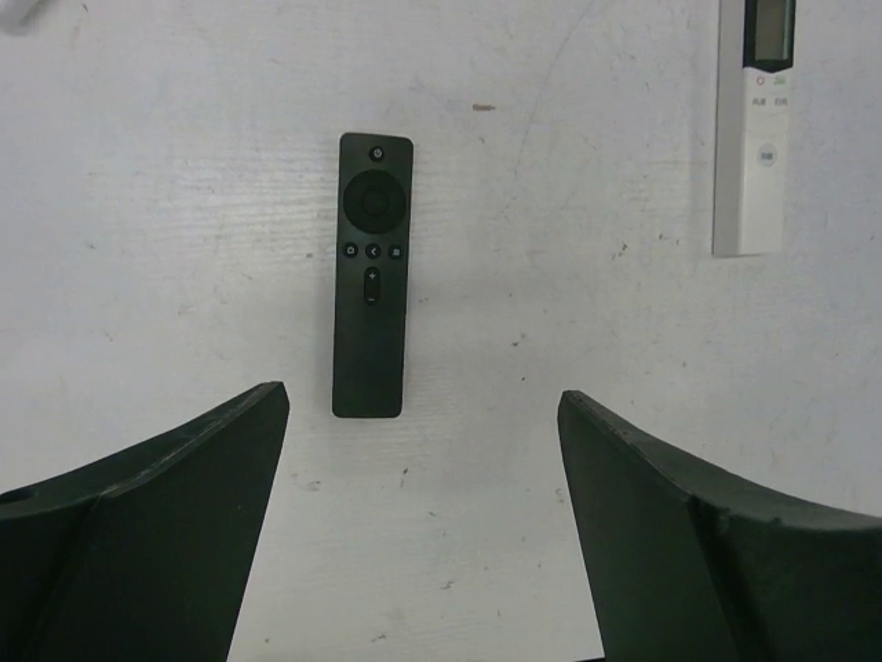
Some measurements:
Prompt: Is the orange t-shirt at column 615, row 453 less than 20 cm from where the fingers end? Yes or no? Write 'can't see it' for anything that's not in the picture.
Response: can't see it

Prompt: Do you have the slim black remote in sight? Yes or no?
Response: Yes.

